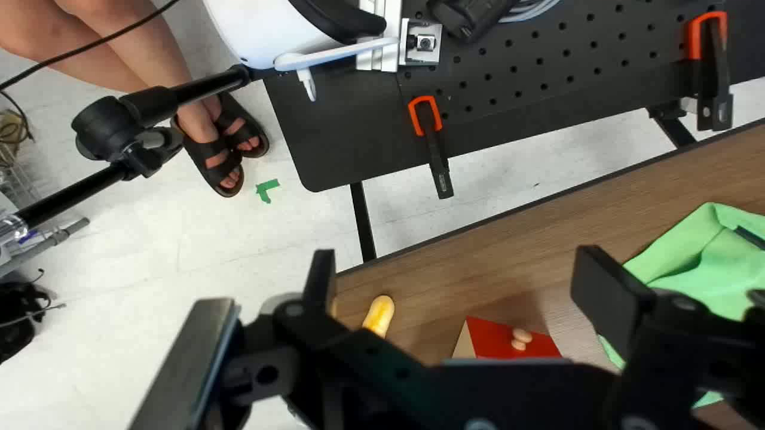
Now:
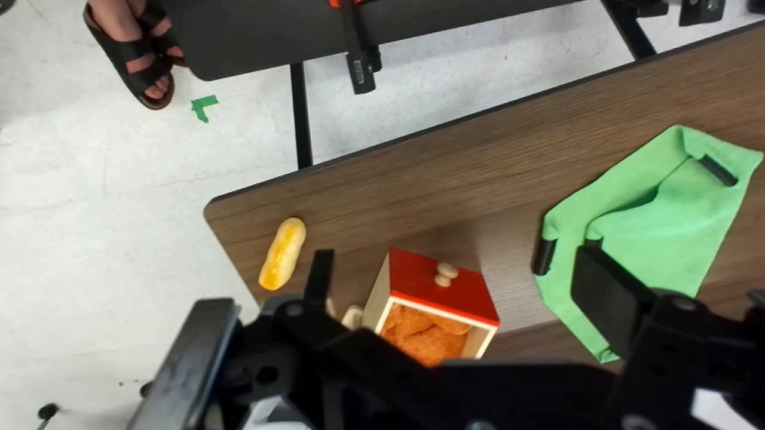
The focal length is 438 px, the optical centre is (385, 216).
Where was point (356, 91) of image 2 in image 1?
[440, 196]
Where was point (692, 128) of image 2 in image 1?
[723, 204]
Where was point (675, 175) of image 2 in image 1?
[714, 243]
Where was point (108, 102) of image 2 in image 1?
[184, 191]
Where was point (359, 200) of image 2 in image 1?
[439, 278]
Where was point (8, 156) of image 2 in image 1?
[96, 244]
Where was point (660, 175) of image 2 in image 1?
[701, 244]
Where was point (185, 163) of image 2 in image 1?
[249, 240]
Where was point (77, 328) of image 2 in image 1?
hidden
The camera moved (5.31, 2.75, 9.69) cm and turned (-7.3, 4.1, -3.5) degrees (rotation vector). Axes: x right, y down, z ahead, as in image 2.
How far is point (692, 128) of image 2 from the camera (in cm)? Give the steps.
Same point in image 1: (723, 204)
Lens distortion: small
Corrected for the turn = (723, 204) rotated by (7.3, -4.1, 3.5) degrees = (680, 169)
Shift in y = 169 - 128 = 41 px
Pixels from centre = 169 - 216 = -47 px
Depth = (focal length * move down - pixels from centre * move ahead) / shift = (438 * 2.75 - (-47) * 9.69) / 41 = (1204.5 - (-455.43)) / 41 = 1659.93 / 41 = 40.5 cm
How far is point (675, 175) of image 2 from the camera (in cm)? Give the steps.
Same point in image 1: (714, 243)
Lens distortion: small
Corrected for the turn = (714, 243) rotated by (7.3, -4.1, 3.5) degrees = (666, 205)
Shift in y = 205 - 175 = 30 px
Pixels from centre = 205 - 216 = -11 px
Depth = (focal length * move down - pixels from centre * move ahead) / shift = (438 * 2.75 - (-11) * 9.69) / 30 = (1204.5 - (-106.59)) / 30 = 1311.09 / 30 = 43.7 cm
